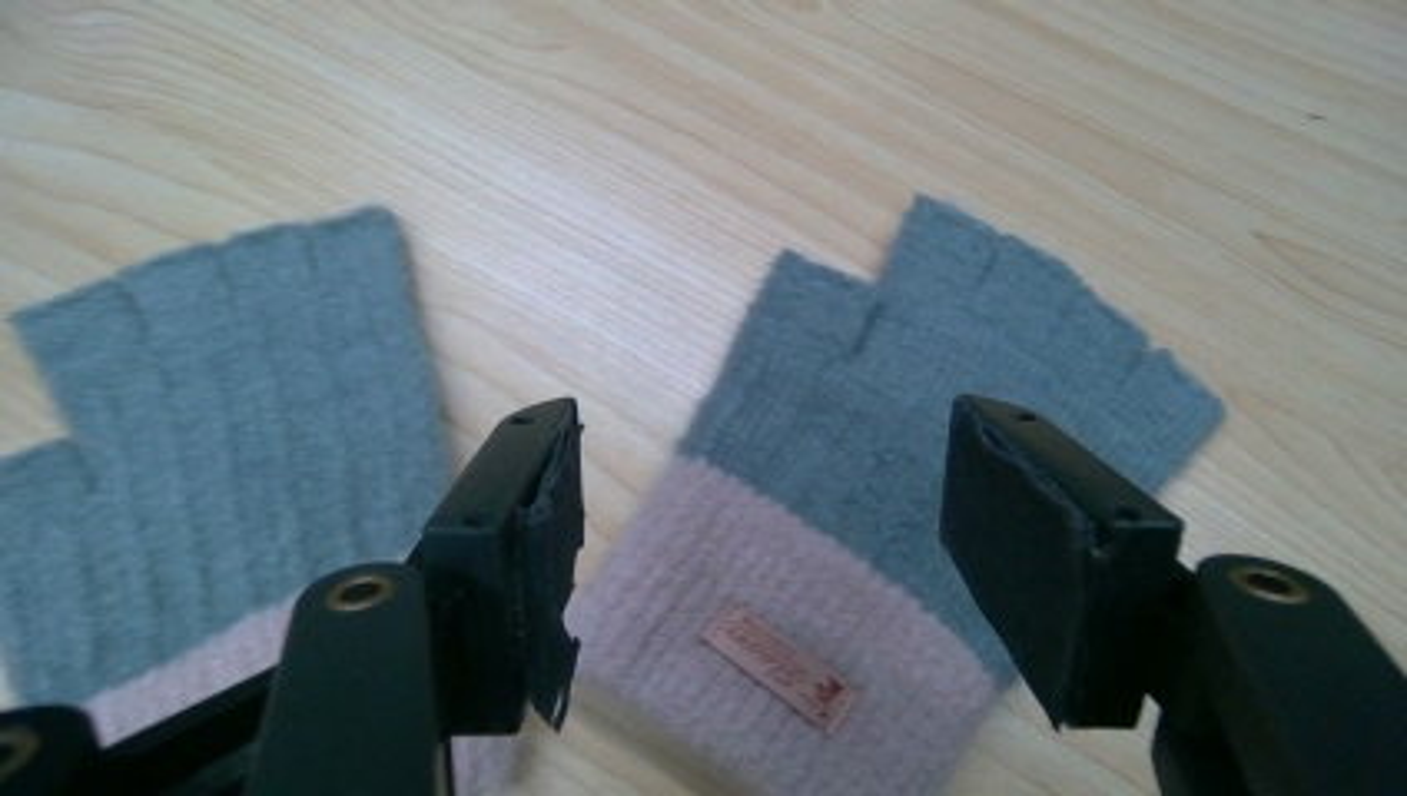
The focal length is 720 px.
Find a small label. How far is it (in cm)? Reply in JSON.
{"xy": [798, 678], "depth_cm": 15.9}
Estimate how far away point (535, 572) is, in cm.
7.5
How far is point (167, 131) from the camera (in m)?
0.215
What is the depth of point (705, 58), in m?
0.233
